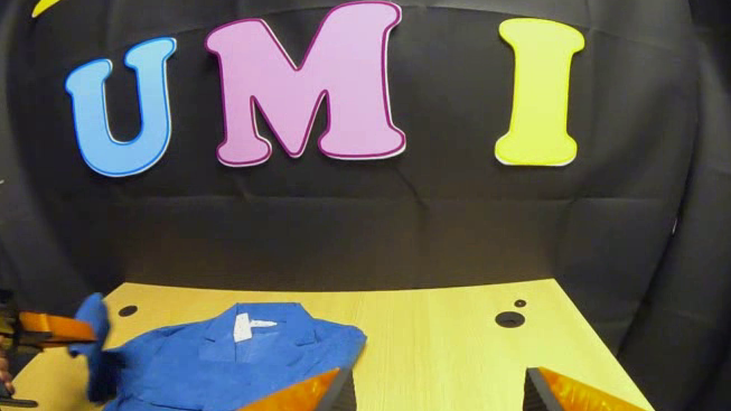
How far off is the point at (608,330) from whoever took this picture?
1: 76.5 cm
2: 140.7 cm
1
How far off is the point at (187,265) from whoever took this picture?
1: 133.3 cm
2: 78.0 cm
2
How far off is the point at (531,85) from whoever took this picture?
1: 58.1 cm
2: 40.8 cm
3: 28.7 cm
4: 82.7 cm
1
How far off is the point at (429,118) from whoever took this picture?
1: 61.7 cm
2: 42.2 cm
1
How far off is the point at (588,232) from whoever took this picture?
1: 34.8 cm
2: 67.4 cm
2
